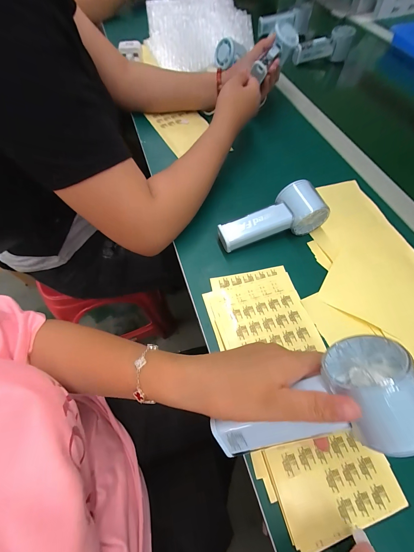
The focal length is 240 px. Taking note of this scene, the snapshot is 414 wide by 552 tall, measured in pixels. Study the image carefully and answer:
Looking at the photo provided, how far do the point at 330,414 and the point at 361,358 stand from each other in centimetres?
4.7

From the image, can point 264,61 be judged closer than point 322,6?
Yes

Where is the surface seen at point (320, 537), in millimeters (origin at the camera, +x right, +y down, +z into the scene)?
(97, 223, 207)

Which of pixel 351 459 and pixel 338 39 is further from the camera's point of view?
pixel 338 39

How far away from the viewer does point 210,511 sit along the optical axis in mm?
363

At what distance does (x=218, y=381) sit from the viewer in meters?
0.181

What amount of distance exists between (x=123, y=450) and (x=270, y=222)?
1.181 feet

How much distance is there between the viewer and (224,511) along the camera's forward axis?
0.368m

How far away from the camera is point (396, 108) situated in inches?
25.84

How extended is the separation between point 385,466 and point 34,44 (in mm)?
522

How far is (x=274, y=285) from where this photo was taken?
0.323 meters

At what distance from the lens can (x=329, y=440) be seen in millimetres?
235

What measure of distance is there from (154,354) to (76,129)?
0.996ft

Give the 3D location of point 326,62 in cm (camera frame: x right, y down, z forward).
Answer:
(31.7, -56.9, 64.7)

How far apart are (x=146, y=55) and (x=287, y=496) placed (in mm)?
891

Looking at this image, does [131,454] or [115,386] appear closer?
[115,386]

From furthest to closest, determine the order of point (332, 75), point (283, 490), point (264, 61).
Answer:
1. point (332, 75)
2. point (264, 61)
3. point (283, 490)

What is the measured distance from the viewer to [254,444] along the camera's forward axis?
0.191 metres

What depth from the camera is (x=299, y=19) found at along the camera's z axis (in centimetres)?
68.9

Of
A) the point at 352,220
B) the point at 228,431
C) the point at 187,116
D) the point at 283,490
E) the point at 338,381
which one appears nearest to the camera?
the point at 338,381

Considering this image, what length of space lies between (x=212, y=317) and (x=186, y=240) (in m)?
0.132

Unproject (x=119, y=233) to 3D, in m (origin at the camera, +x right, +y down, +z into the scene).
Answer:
(-0.114, -0.055, 0.316)

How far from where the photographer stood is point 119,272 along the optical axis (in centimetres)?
54.1
